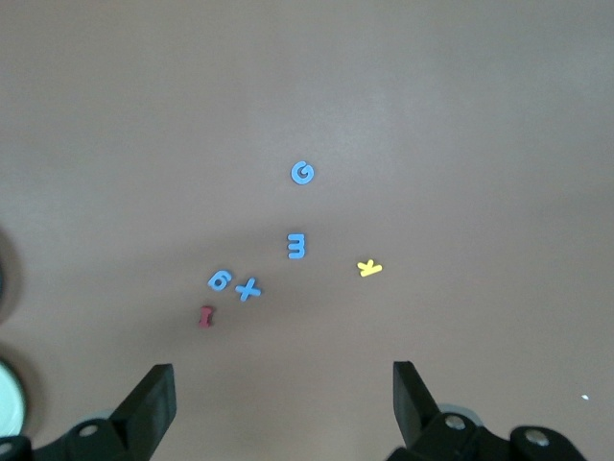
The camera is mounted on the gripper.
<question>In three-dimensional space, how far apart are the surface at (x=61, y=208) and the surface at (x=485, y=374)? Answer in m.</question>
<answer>about 0.704 metres</answer>
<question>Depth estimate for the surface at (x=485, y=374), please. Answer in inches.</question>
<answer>about 23.4 inches</answer>
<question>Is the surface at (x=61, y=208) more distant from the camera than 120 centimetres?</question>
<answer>no</answer>
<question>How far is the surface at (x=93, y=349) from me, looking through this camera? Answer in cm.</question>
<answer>about 57.3 centimetres</answer>
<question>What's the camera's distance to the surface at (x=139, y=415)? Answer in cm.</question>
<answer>about 11.9 centimetres</answer>
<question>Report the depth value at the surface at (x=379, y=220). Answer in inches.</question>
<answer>about 21.8 inches</answer>
